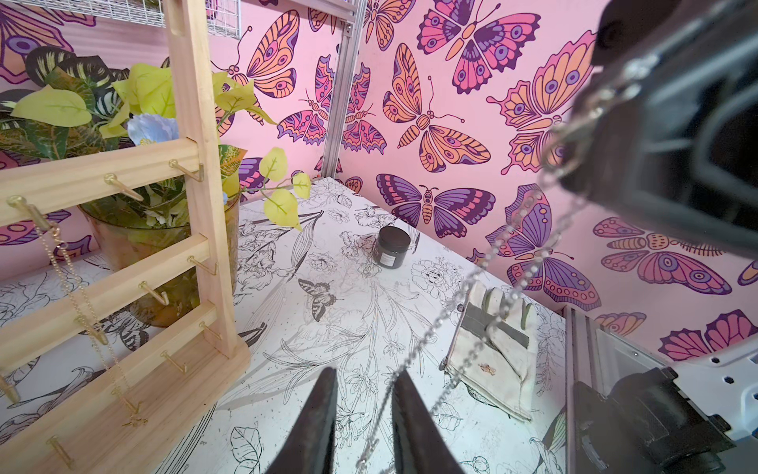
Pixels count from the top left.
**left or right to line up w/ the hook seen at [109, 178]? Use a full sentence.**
In this image, the hook seen at [109, 178] sits on the gripper's left.

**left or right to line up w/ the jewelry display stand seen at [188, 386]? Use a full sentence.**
In this image, the jewelry display stand seen at [188, 386] sits on the gripper's left.

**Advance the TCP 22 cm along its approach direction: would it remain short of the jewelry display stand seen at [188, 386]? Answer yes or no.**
No.

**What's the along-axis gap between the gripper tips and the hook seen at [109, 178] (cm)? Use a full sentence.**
The along-axis distance from the fingertips to the hook seen at [109, 178] works out to 10.0 cm.

